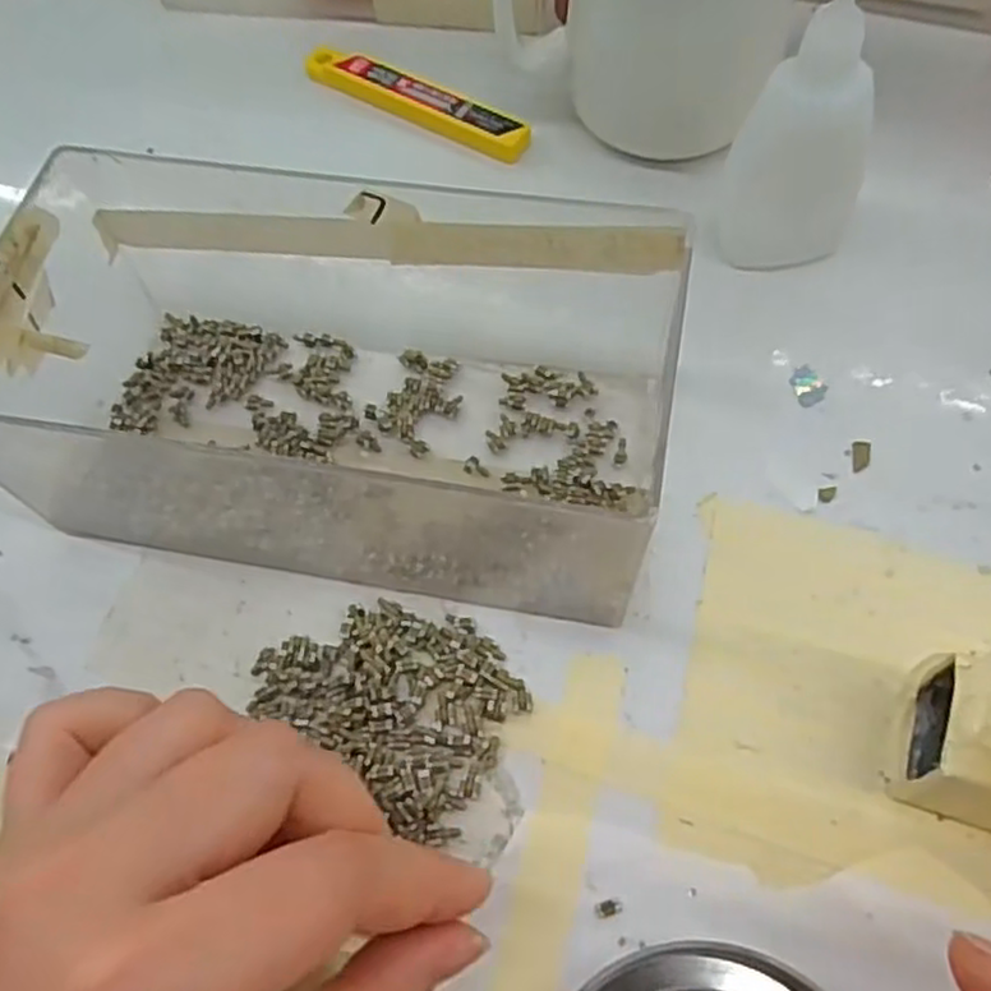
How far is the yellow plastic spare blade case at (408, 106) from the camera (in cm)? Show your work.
Edges: (309, 55), (527, 148)
Physical size ≈ 9.4 cm
Size in the image = √((527 − 309)² + (148 − 55)²) = 237 px
Focal length ≈ 860 px
Depth = focal length × physical size / size in the image = 860 × 9.4 / 237 = 34.1 cm
